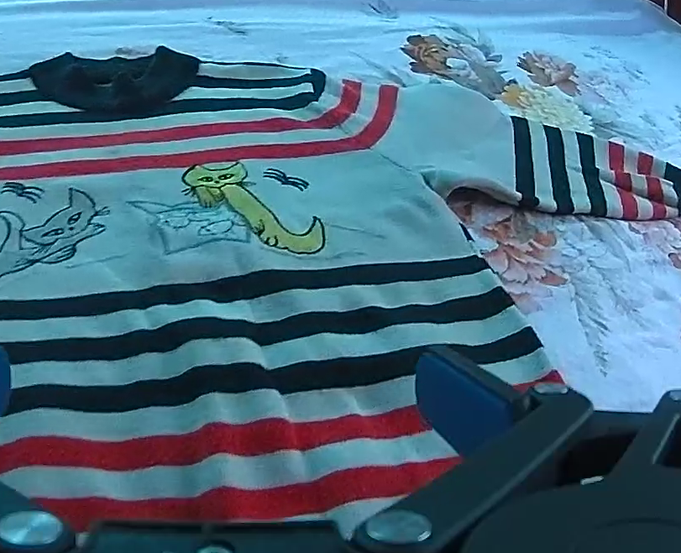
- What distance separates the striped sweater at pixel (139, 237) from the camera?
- about 0.383 m
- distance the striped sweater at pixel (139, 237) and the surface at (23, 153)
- about 0.131 m
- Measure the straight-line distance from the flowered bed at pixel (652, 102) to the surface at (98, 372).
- about 0.754 m
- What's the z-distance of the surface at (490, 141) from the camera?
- about 0.569 m
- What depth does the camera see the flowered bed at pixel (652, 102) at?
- about 0.744 m
